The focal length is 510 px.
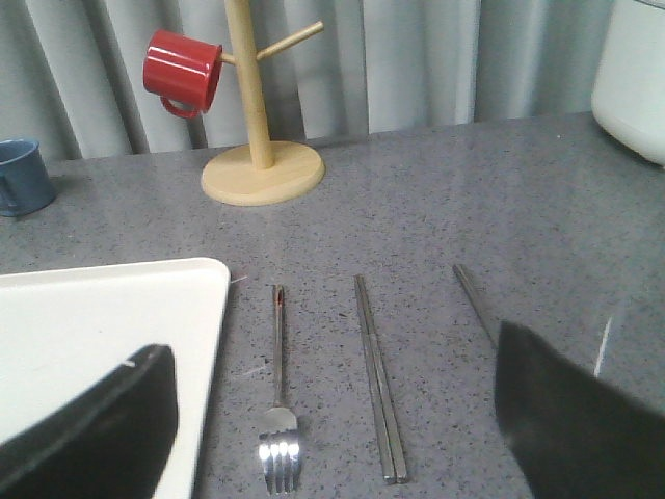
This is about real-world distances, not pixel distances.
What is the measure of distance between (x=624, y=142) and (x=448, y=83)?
0.748ft

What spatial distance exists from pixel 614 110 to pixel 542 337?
33.6 centimetres

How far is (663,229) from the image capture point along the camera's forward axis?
18.72 inches

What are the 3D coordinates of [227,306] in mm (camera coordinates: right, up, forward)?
(-87, -58, 433)

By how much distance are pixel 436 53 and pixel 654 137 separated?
27.6 cm

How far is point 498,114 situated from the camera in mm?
731

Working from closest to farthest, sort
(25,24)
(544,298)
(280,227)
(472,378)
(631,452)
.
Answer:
(631,452) → (472,378) → (544,298) → (280,227) → (25,24)

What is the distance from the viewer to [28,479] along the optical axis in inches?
2.62

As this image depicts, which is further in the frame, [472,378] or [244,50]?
[244,50]

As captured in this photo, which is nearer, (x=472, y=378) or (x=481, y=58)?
(x=472, y=378)

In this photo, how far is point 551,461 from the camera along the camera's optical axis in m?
0.09

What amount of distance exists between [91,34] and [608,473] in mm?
723

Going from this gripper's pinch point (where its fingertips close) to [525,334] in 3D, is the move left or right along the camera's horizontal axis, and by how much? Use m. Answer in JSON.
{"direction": "right", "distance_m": 0.041}

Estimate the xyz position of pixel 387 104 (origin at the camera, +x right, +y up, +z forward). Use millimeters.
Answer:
(78, 179, 691)

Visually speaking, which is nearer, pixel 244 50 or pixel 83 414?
pixel 83 414

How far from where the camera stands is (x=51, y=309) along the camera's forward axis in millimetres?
442

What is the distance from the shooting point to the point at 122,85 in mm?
689

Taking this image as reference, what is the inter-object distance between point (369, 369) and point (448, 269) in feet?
0.44

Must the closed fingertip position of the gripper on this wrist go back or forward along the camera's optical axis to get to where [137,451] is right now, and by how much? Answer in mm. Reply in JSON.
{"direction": "back", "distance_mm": 22}

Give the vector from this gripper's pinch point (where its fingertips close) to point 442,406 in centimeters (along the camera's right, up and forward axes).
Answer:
(7.1, -7.9, 21.9)

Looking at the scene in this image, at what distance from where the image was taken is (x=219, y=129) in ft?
2.35

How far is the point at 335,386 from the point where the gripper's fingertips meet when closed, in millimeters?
250

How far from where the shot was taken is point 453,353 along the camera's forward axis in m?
0.37

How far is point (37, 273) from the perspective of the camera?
1.537ft

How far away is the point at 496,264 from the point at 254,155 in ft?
1.02

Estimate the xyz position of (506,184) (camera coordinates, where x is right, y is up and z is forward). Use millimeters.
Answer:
(195, 58, 565)

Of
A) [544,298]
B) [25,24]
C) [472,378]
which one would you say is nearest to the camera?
[472,378]
